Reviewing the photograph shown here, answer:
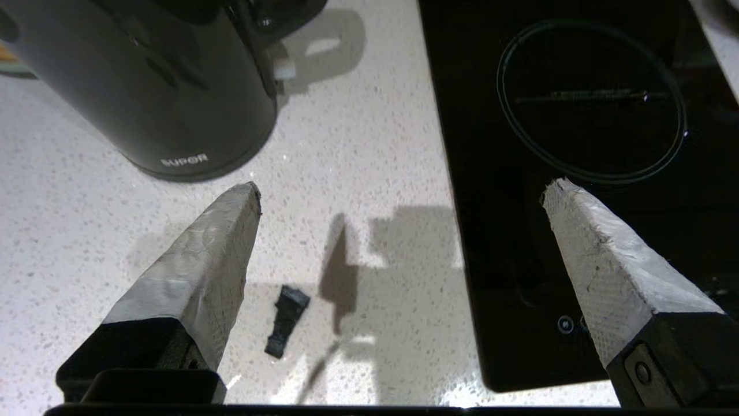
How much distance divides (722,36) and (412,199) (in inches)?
16.43

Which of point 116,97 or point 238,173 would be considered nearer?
point 116,97

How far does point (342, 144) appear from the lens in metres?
0.34

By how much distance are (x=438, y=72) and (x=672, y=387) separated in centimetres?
34.4

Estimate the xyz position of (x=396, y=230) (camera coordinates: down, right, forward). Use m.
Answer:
(0.016, 0.023, 0.314)

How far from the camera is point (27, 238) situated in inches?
11.27

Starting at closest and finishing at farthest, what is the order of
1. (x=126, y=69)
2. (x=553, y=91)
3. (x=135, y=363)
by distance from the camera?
(x=135, y=363), (x=126, y=69), (x=553, y=91)

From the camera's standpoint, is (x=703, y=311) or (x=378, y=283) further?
(x=378, y=283)

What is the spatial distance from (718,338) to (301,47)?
1.231ft

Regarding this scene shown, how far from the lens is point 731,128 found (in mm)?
378

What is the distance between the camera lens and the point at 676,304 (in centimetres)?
7.4

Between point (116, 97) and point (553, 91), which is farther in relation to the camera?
point (553, 91)

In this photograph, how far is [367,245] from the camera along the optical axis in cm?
30.7

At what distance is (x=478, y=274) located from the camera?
305 millimetres

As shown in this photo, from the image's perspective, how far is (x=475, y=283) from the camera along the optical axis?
0.30m

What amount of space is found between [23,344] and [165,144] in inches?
6.97

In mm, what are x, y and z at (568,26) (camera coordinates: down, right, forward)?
(-201, 217, 404)

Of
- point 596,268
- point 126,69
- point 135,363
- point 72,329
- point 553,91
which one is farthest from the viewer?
point 553,91

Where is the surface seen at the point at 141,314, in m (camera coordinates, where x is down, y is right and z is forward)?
(0.021, -0.045, 0.074)

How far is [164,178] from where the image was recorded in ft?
1.00

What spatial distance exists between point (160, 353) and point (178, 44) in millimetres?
188

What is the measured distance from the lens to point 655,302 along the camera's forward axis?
7.5cm
